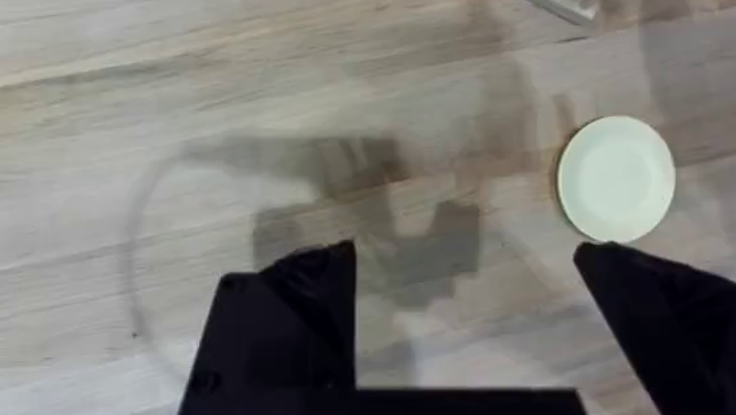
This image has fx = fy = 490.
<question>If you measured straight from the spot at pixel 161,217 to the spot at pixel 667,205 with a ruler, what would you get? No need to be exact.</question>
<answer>Roughly 447 mm.</answer>
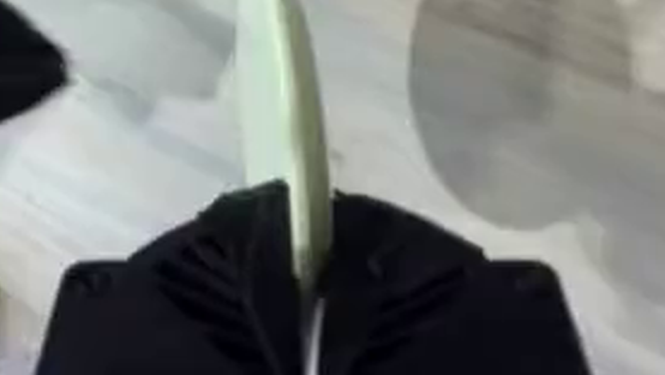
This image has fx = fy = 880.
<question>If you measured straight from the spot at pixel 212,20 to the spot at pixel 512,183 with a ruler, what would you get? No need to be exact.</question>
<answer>Roughly 154 mm.</answer>
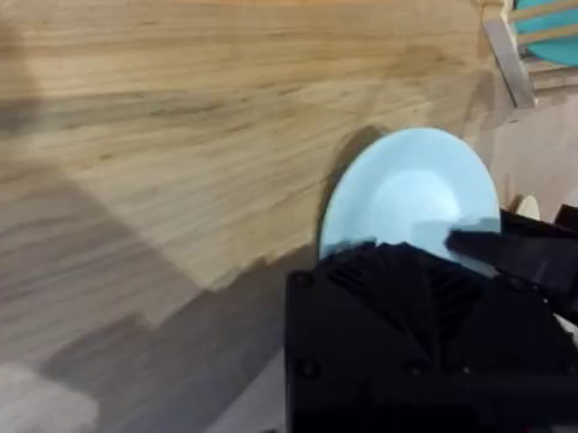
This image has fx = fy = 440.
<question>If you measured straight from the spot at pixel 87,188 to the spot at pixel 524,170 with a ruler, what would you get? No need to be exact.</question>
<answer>Roughly 458 mm.</answer>
